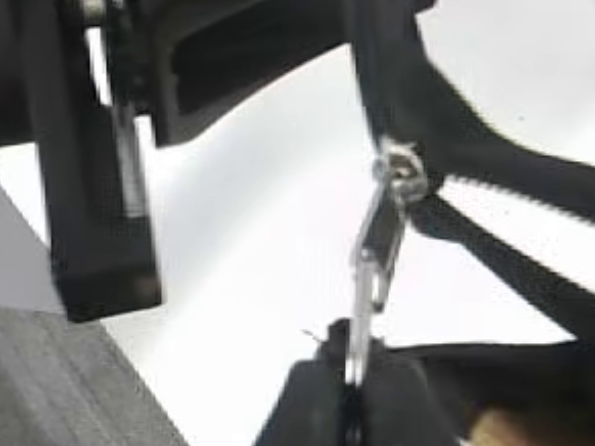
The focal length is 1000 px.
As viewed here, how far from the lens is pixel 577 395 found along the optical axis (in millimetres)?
173

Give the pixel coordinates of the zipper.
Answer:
(373, 260)

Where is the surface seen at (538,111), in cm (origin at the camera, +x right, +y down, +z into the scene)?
(9.6, -4.5, 39.6)

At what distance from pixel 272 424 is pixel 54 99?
0.429ft

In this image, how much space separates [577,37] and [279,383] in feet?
0.63

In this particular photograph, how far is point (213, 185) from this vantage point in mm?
483

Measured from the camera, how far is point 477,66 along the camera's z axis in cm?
41.6

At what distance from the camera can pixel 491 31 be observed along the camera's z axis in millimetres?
414

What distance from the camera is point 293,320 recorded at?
0.44m

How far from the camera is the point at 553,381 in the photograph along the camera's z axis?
0.572 feet

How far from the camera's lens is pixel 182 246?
490 mm

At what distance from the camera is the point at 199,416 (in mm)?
465

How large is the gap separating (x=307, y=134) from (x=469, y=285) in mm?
106

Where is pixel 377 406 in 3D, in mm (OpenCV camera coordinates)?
(8, 19, 103)

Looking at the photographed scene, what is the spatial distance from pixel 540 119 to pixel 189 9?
0.674 ft
